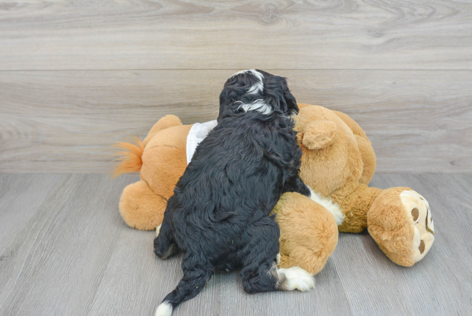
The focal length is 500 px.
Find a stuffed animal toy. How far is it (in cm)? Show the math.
Location: (296, 212)
Edge pixels: (121, 159), (429, 215)
Size in pixels = √((429 − 121)² + (215 − 159)²) = 313 px
Actual size ≈ 46.0 cm
Depth = focal length × actual size ÷ size in pixels = 500 × 46.0 ÷ 313 = 73.5 cm
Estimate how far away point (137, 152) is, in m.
0.817
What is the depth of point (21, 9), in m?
0.846
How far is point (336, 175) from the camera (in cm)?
73.4
